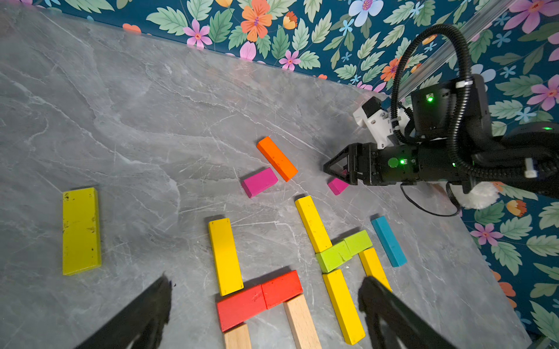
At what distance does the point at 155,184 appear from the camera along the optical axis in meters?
0.284

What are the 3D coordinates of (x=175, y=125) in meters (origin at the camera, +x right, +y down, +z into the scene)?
(-0.163, -0.081, 0.337)

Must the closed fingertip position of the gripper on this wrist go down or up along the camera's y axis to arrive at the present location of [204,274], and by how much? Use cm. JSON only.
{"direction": "down", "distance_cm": 7.2}

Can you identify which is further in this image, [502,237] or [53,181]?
[502,237]

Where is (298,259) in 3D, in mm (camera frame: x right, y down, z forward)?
(46, 127, 316)

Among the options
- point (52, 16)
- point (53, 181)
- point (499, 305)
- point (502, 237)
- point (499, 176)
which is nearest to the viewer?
point (499, 176)

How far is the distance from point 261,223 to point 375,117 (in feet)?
0.853

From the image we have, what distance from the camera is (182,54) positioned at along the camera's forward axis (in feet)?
1.353

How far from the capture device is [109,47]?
35.5 centimetres

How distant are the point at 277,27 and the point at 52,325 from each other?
58.0 centimetres

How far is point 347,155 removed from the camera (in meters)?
0.340

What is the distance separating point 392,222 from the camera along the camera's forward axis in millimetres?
434

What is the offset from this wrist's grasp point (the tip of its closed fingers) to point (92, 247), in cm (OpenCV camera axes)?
(-19.7, 2.4, 12.1)

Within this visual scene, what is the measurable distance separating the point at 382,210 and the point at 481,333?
291 mm

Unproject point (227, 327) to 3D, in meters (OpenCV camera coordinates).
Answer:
(-0.051, 0.169, 0.232)

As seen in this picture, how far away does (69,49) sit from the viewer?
1.068ft

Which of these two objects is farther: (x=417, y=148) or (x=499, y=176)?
(x=417, y=148)

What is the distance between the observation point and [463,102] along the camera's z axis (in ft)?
0.727

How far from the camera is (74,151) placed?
26.3cm

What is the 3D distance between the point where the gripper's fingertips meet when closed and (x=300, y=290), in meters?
0.218

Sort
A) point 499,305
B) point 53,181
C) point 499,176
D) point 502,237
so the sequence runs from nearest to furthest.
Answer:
point 499,176
point 53,181
point 499,305
point 502,237

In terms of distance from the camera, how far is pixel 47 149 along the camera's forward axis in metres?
0.252

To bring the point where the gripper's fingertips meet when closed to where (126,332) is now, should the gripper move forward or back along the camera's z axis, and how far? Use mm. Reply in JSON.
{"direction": "back", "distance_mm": 37}

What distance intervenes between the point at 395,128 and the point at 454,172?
96 millimetres

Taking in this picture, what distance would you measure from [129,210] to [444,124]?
16.31 inches

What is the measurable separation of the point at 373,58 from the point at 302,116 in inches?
12.23

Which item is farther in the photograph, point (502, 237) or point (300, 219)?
point (502, 237)
